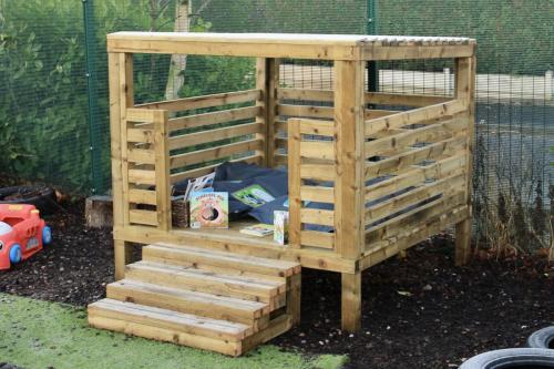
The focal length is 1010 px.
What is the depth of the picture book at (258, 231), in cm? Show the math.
Endpoints: (240, 229), (273, 232)
Actual span ≈ 21.8 cm
Span in pixels = sqrt((273 - 240)^2 + (232 - 229)^2) = 33 px
Distance = focal length * actual span / span in pixels = 1010 * 21.8 / 33 = 667.2 cm
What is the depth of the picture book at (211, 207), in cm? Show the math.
Endpoints: (189, 209), (228, 209)
Actual span ≈ 26.1 cm
Span in pixels = 228 - 189 = 39 px
Distance = focal length * actual span / span in pixels = 1010 * 26.1 / 39 = 675.9 cm
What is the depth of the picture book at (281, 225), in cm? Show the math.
Endpoints: (281, 210), (280, 245)
Actual span ≈ 21.5 cm
Span in pixels = sqrt((281 - 280)^2 + (245 - 210)^2) = 35 px
Distance = focal length * actual span / span in pixels = 1010 * 21.5 / 35 = 620.4 cm
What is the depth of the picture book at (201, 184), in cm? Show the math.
Endpoints: (184, 199), (215, 171)
Actual span ≈ 29.1 cm
Span in pixels = sqrt((215 - 184)^2 + (199 - 171)^2) = 42 px
Distance = focal length * actual span / span in pixels = 1010 * 29.1 / 42 = 699.8 cm
